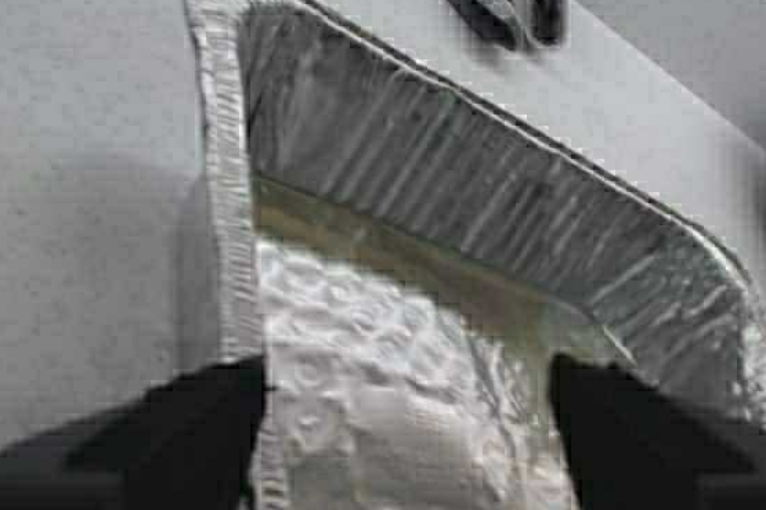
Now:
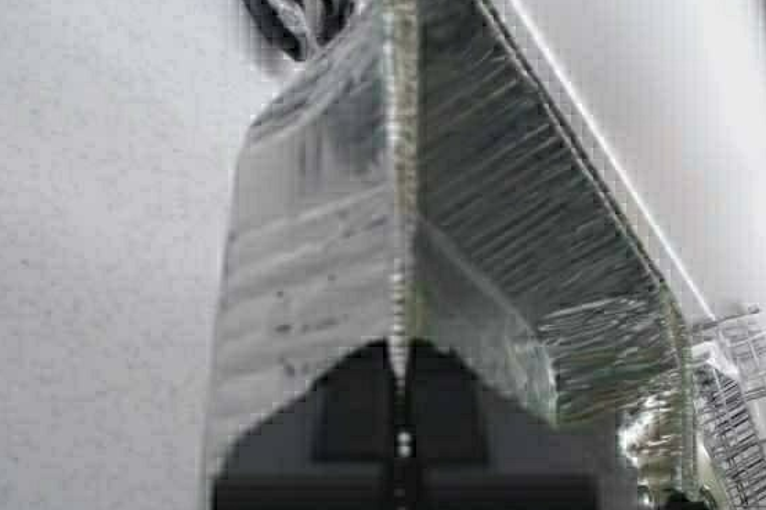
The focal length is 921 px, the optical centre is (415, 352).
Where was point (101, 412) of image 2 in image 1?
[338, 381]
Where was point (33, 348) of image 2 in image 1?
[268, 317]
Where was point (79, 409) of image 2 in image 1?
[315, 376]
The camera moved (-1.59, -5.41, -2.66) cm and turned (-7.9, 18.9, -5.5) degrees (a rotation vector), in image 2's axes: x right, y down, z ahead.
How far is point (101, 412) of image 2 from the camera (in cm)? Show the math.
In image 1: (338, 381)
Lens distortion: small
Corrected for the turn = (338, 381) rotated by (7.9, -18.9, 5.5) degrees = (13, 226)
Shift in y = 226 - 412 = -186 px
Pixels from centre = 226 - 352 = -126 px
Depth = (focal length · move down - pixels from centre · move ahead) / shift = (921 · (-5.41) - (-126) · (-2.66)) / (-186) = (-4982.61 - 335.16) / (-186) = -5317.77 / (-186) = 28.6 cm
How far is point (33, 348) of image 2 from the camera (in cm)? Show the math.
In image 1: (268, 317)
Lens distortion: small
Corrected for the turn = (268, 317) rotated by (7.9, -18.9, 5.5) degrees = (-68, 143)
Shift in y = 143 - 348 = -205 px
Pixels from centre = 143 - 352 = -209 px
Depth = (focal length · move down - pixels from centre · move ahead) / shift = (921 · (-5.41) - (-209) · (-2.66)) / (-205) = (-4982.61 - 555.94) / (-205) = -5538.55 / (-205) = 27.0 cm
